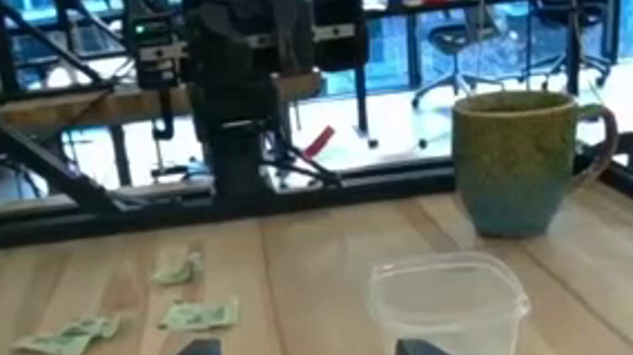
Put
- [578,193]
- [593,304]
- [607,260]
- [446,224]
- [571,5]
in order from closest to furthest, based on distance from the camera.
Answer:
[593,304] → [607,260] → [446,224] → [578,193] → [571,5]

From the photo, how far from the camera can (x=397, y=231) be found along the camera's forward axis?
679 millimetres

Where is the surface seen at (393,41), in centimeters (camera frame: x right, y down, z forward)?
(43.5, -78.1, 440.6)

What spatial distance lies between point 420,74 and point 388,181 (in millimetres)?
3755

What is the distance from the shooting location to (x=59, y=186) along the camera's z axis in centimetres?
72.7

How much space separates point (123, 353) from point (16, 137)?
0.33m

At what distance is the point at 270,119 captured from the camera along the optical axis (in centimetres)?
75.0

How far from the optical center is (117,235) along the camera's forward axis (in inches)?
29.07

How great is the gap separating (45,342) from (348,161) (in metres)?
0.42

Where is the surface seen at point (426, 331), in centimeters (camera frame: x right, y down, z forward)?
(6.0, 8.5, 40.1)

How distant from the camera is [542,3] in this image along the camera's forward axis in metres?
4.34

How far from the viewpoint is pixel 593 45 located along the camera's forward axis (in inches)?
178.52

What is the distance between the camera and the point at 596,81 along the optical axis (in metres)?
4.48

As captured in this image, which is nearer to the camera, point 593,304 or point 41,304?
point 593,304

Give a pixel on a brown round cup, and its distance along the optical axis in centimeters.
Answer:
(522, 159), 59.9 centimeters

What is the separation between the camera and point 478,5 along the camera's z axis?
13.752 ft

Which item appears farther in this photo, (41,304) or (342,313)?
(41,304)

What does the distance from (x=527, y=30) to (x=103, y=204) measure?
12.896 ft
